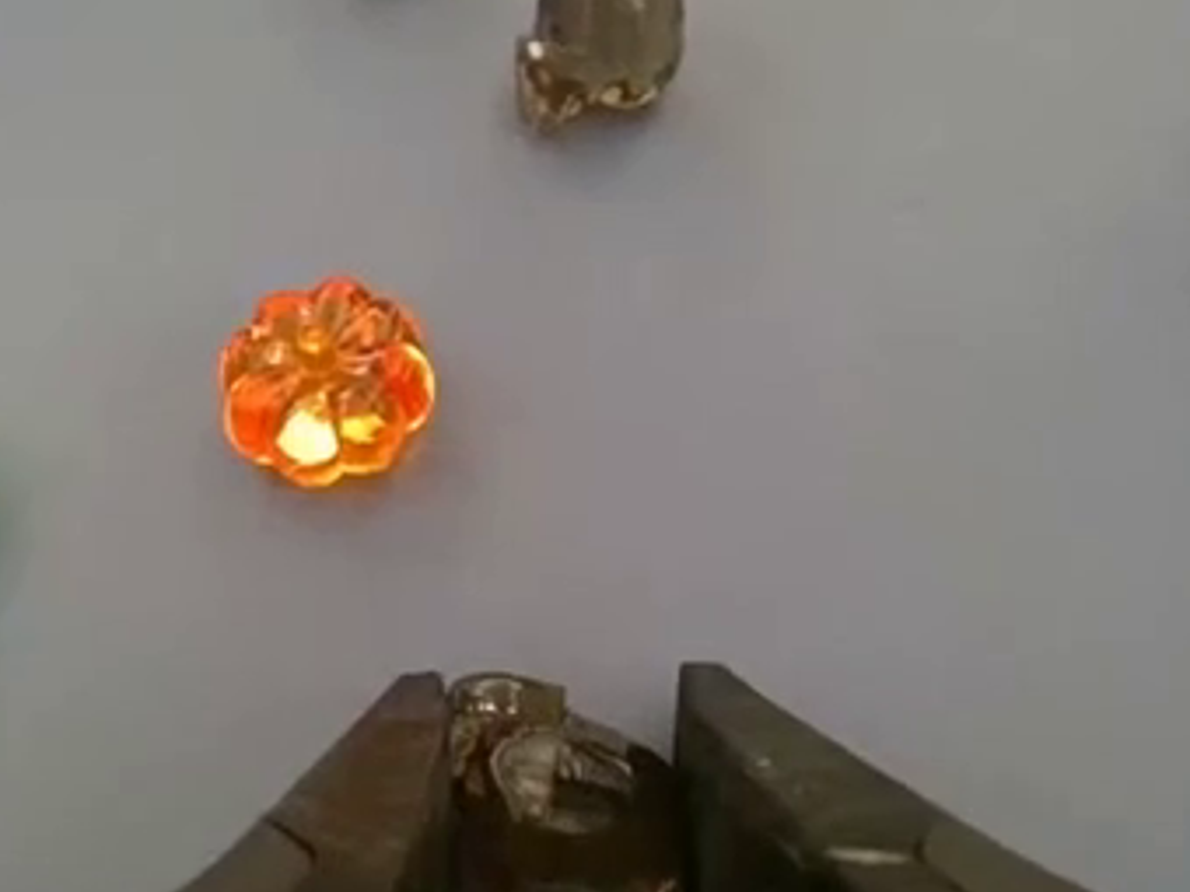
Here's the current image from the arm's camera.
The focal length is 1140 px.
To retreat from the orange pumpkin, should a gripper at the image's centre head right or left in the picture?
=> Right.
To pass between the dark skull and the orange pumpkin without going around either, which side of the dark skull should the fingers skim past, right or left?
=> Left.
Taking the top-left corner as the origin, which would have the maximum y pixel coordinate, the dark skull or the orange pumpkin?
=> The orange pumpkin.
